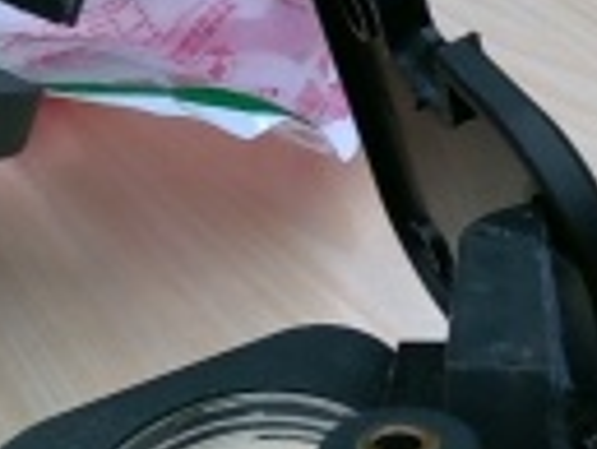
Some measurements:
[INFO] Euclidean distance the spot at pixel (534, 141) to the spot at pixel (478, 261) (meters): 0.020
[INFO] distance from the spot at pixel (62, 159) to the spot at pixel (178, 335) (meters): 0.097
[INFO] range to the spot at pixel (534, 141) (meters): 0.104
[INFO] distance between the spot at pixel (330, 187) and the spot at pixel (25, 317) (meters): 0.102
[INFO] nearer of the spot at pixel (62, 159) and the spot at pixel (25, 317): spot at pixel (25, 317)
